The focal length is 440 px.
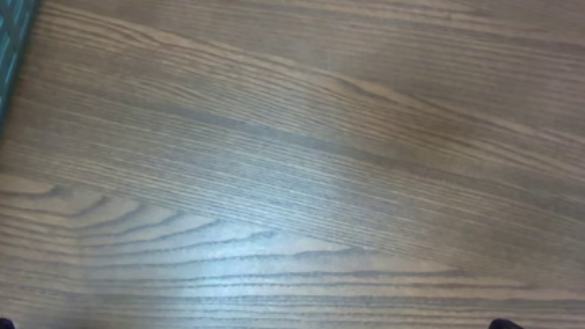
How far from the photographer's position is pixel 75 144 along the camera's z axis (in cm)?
34.6

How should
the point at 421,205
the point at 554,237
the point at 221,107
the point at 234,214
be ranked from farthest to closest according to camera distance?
the point at 554,237 → the point at 421,205 → the point at 221,107 → the point at 234,214

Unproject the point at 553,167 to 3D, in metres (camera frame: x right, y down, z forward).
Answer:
(0.261, 0.004, 0.474)

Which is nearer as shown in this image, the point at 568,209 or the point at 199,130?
the point at 199,130

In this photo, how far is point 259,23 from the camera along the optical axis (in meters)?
0.428

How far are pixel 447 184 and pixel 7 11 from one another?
1.287ft

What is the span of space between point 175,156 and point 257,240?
0.100 meters

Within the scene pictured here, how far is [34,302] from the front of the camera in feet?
1.001

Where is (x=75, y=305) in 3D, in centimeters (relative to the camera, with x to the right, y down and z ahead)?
(-16.6, 10.7, 31.3)

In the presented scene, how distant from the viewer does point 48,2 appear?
0.375 m

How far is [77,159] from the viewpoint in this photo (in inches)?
13.54

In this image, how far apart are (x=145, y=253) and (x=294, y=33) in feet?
0.821

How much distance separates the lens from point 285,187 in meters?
0.387

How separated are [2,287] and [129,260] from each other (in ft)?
0.311

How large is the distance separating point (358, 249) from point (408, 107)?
0.498ft

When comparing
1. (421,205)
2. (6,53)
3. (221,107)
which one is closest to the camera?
(6,53)

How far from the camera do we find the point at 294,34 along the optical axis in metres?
0.435

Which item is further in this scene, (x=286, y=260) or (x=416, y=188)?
(x=416, y=188)

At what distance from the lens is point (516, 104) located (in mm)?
484

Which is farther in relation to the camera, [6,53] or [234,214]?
[234,214]

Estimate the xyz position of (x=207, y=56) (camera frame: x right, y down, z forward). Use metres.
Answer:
(-0.078, -0.099, 0.403)

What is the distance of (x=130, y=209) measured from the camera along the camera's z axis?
1.131 feet

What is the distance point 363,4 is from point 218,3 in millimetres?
150
